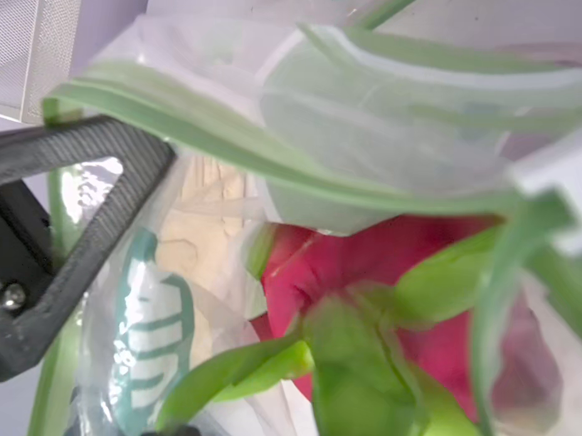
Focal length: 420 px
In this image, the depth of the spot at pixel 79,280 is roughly 11 centimeters.
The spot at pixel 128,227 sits 11 centimeters from the camera.
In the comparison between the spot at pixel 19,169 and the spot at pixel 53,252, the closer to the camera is the spot at pixel 19,169.
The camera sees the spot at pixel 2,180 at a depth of 9 centimeters.
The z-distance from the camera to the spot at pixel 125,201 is 11 centimeters.
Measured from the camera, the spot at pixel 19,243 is 11 centimeters away.
